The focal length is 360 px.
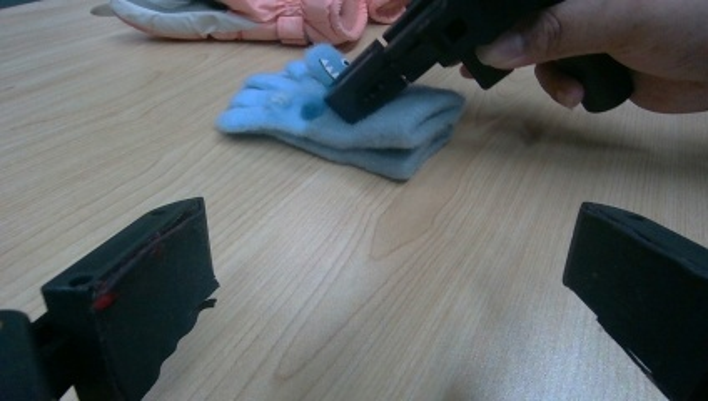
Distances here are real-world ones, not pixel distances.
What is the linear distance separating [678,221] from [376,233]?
0.147 metres

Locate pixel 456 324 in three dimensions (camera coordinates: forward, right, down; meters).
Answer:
(0.132, 0.037, 0.045)

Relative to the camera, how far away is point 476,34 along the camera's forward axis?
5.91 inches

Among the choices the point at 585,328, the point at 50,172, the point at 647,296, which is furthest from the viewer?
the point at 50,172

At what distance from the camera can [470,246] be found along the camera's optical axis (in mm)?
159

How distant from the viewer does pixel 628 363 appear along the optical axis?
12.4 centimetres

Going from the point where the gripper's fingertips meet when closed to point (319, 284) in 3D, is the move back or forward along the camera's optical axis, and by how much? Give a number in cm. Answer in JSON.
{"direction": "forward", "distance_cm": 2.9}

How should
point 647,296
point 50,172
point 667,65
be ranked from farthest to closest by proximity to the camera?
point 50,172, point 667,65, point 647,296

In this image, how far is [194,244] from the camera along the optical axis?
0.080m

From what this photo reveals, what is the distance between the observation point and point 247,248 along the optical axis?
0.154m

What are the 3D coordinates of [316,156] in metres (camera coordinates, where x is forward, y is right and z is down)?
(0.203, -0.021, -0.025)

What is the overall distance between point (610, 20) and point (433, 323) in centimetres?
14.1

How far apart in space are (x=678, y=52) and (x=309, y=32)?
238mm

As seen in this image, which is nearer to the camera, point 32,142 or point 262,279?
point 262,279

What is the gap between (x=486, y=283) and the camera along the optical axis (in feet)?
0.477

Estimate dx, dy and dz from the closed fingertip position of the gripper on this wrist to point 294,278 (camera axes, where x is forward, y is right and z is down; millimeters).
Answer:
(31, -33, 23)

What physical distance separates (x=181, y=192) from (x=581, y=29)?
195 mm

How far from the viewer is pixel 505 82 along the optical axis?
0.905 feet

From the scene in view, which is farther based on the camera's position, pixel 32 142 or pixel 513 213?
pixel 32 142

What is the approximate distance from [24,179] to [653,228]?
253mm

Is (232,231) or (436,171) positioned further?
(436,171)

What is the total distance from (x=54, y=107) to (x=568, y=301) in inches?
12.18

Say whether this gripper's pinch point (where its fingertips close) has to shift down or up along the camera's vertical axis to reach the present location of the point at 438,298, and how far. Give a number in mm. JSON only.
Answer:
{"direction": "down", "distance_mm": 30}

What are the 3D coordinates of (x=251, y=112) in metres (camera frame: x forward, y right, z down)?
(0.206, -0.059, -0.050)

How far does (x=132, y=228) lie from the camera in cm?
7.3

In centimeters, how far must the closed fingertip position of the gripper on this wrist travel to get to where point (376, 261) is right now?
4.2

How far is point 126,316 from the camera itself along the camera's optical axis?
0.061 m
